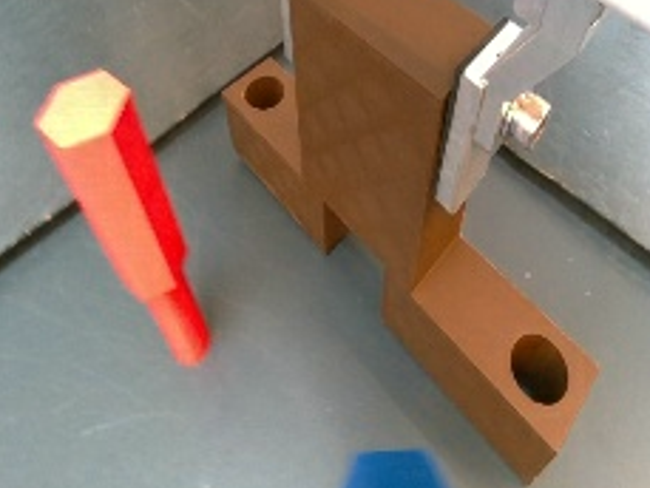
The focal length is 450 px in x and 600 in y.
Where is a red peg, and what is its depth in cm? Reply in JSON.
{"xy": [92, 129], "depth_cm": 11.0}
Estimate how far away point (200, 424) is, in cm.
17.2
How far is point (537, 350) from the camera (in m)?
0.173
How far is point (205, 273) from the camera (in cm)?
20.7
